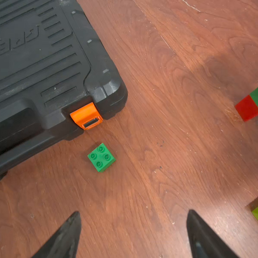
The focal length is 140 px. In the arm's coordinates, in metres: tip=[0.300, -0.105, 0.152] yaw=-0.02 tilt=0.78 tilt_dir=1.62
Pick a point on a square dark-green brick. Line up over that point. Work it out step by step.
Square dark-green brick: at (101, 157)
Where the gripper would land: (141, 195)
Offset right in the picture ≈ -0.064 m
Offset up in the picture ≈ 0.056 m
Picture right, in the arm's axes = (cos(yaw), sin(yaw)) = (cos(-0.02), sin(-0.02)) = (1.000, -0.020)
Picture up, in the arm's axes = (-sin(yaw), cos(yaw)) = (0.020, 1.000)
Move = offset right · picture right + offset up · picture up = -0.064 · (1.000, -0.020) + 0.056 · (0.020, 1.000) = (-0.063, 0.057) m
New position = tip + move = (0.300, -0.105) + (-0.063, 0.057) = (0.237, -0.048) m
Distance to move = √((-0.063)² + 0.057²) = 0.085 m
Lined up to begin with (within 0.02 m)? 0.085 ≥ 0.02, so no
